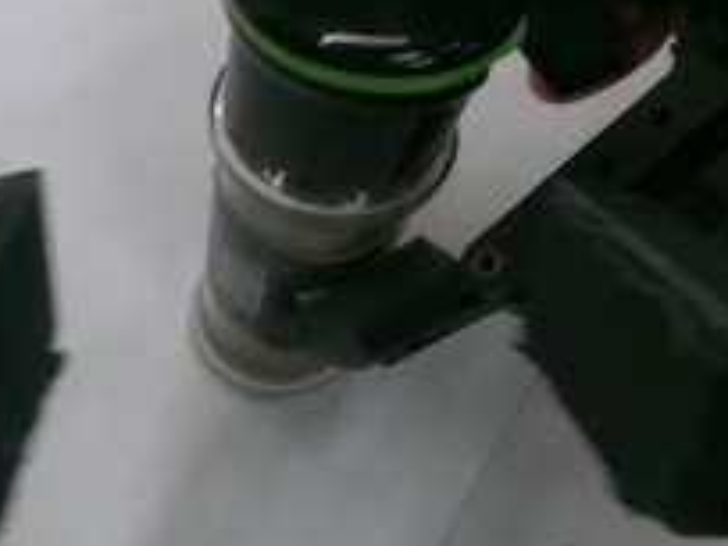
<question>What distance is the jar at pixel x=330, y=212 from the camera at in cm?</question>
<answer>12.2 cm</answer>
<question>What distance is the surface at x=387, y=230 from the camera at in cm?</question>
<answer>13.3 cm</answer>
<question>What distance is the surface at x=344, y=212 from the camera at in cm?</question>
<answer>12.3 cm</answer>
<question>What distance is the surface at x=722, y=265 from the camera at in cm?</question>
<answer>8.8 cm</answer>
